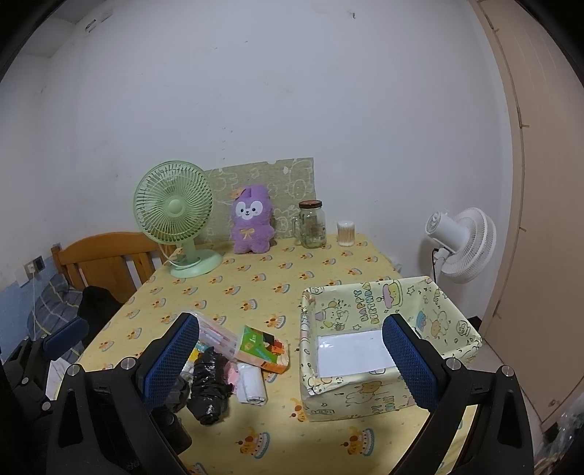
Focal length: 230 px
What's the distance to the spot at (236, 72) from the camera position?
23.2 in
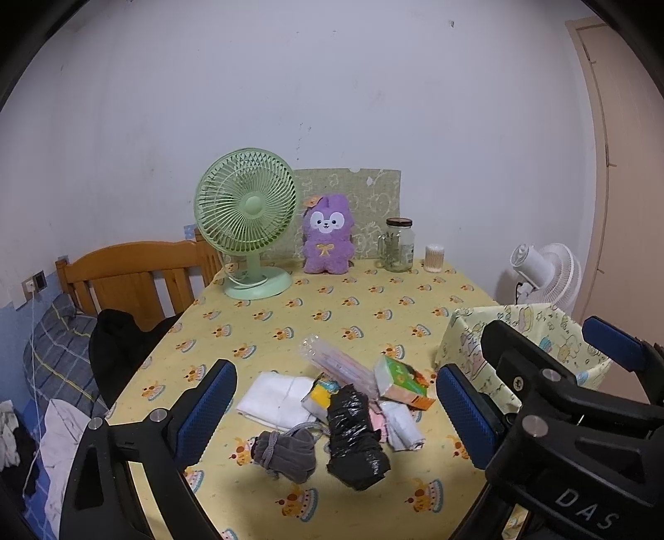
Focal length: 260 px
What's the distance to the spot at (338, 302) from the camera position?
21.4 in
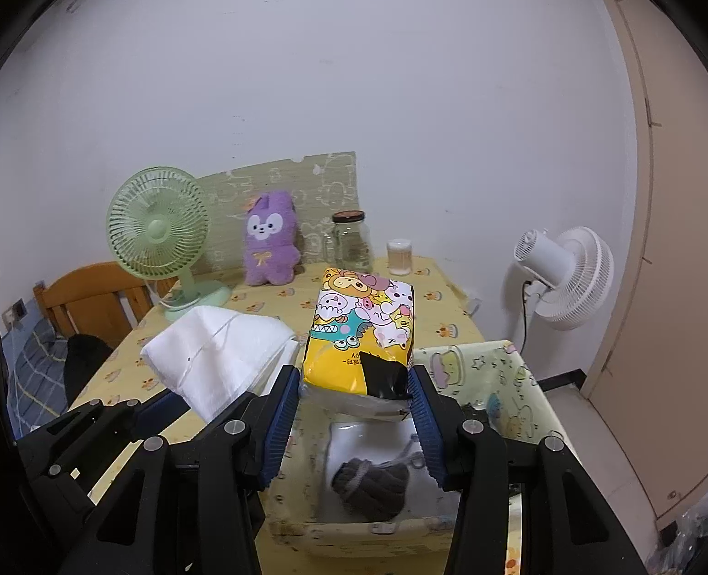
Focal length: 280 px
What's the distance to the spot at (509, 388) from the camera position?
8.5 in
